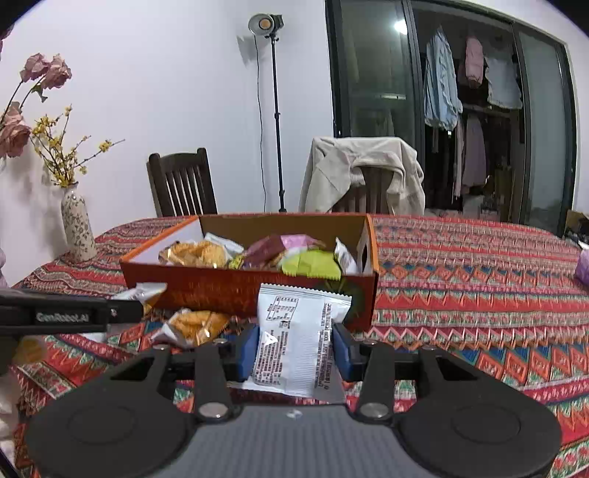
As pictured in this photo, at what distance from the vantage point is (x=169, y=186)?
98.7 cm

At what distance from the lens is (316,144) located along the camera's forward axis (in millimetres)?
1181

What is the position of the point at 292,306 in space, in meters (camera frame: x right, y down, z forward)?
(-0.001, 0.022, 0.146)

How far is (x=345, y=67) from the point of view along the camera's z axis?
164.1 centimetres

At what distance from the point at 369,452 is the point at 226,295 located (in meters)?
0.271

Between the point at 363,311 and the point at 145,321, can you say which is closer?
the point at 363,311

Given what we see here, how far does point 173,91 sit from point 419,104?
5.522 feet

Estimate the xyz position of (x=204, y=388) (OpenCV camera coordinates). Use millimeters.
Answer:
(-24, 32, 64)

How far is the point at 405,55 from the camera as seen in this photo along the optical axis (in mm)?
1506

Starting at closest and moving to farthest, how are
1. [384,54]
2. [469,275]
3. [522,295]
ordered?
[522,295]
[469,275]
[384,54]

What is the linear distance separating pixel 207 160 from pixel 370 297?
1218 mm

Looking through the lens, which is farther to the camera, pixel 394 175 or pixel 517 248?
pixel 394 175

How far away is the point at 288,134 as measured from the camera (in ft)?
5.854

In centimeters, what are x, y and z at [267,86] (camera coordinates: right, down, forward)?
(-19.3, -124.8, 161.4)

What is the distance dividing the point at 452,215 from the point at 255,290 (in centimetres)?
349.9

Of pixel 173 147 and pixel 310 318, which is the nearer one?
pixel 310 318

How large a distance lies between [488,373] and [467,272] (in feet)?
0.752

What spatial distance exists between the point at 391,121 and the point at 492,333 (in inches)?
80.52

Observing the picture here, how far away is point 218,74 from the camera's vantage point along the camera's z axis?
125.8 cm

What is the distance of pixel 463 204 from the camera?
3.076 metres

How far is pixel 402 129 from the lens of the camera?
71.57 inches

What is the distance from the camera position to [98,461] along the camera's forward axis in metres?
0.031

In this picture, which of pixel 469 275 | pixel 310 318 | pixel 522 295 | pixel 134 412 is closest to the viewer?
pixel 134 412
